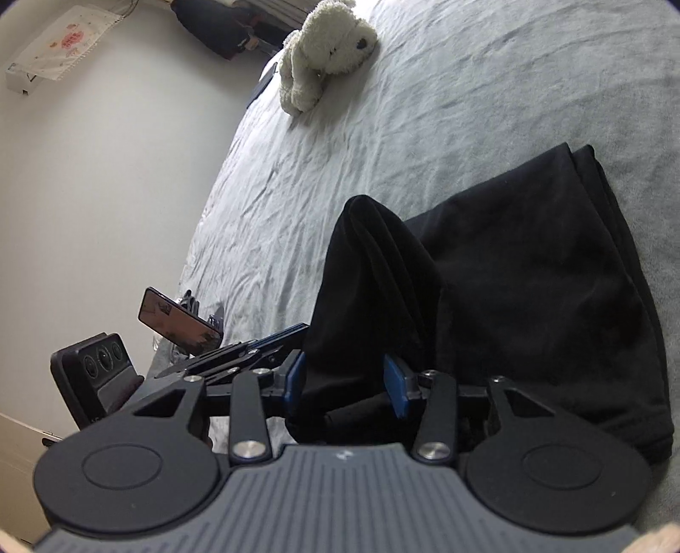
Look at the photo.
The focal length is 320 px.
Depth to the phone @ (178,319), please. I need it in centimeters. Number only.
49.1

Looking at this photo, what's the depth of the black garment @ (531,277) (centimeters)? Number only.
12.4

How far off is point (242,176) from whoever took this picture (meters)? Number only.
0.791

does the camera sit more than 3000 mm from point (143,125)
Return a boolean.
False

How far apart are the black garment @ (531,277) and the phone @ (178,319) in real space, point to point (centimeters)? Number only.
52.3

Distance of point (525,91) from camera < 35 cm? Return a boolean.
True

